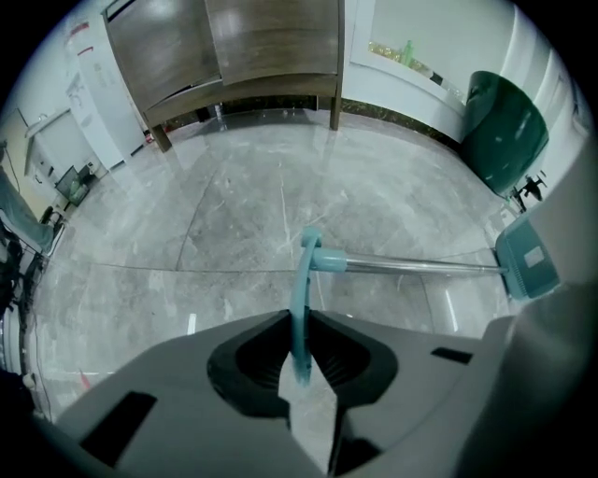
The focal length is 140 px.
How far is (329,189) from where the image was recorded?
285 mm

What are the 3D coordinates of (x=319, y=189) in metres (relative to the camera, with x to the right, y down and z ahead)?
(0.042, -0.106, 0.283)

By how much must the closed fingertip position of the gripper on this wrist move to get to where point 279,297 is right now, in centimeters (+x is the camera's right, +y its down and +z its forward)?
(-3.3, 2.0, 6.5)

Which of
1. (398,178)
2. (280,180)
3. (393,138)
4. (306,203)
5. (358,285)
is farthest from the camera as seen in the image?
(393,138)

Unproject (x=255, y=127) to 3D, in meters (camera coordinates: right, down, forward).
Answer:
(-0.185, -0.488, 0.497)

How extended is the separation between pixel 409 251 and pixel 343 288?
5.83 inches

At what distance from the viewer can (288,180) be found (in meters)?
0.295

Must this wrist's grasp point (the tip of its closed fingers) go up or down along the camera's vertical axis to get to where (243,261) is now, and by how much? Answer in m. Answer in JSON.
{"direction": "up", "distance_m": 0.022}

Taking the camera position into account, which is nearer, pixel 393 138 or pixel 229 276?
pixel 229 276

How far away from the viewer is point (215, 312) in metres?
0.160

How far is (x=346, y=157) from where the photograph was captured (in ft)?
1.205

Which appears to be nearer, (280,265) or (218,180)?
(280,265)

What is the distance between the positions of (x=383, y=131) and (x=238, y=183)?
82.3 centimetres

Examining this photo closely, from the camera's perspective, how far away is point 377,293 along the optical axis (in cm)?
17.9

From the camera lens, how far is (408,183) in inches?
12.85

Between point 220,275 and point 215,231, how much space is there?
0.084 m

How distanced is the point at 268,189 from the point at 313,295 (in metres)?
0.222

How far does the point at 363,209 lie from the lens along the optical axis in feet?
0.851

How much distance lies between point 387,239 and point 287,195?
20.3 cm

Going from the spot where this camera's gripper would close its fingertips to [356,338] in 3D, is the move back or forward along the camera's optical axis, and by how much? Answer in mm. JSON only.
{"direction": "back", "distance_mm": 49}

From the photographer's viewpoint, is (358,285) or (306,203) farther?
(306,203)

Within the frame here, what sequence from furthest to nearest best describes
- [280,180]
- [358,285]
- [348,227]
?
1. [280,180]
2. [348,227]
3. [358,285]

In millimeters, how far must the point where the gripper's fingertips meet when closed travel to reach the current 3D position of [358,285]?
107

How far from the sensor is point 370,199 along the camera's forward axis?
27.7 centimetres

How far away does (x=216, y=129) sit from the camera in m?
0.520

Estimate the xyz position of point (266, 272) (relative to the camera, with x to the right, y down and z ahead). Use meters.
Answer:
(-0.045, 0.044, 0.192)

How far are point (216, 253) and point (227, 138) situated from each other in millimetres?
497
